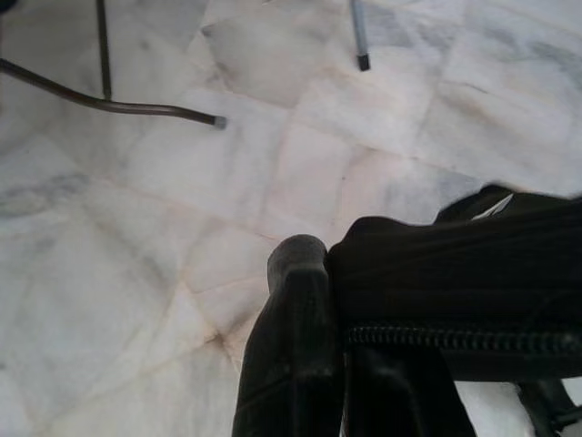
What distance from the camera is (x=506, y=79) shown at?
0.757m

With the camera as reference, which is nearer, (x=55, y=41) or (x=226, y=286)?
(x=226, y=286)

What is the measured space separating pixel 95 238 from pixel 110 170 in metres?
0.157

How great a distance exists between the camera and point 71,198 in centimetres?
81.8

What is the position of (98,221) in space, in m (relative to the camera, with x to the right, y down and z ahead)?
(-0.421, 0.003, 0.793)

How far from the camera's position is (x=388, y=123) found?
75.4 centimetres

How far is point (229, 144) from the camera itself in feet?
2.589

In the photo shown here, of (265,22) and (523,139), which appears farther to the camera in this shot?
(265,22)

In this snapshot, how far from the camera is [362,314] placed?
6.5 centimetres

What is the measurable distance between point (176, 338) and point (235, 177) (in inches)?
13.16

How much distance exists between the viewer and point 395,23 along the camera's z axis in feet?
2.710

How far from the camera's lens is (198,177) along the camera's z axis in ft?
2.561

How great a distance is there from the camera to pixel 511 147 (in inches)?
28.12

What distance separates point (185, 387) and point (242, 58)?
70.8cm

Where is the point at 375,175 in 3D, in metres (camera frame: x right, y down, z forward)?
(0.163, -0.089, 0.728)

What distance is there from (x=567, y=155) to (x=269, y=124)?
59.1cm

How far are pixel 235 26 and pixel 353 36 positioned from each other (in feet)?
0.924

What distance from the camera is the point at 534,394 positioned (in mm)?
594

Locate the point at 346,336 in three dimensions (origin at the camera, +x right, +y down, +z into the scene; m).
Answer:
(0.009, 0.020, 0.064)

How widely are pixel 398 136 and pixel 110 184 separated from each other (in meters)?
0.631
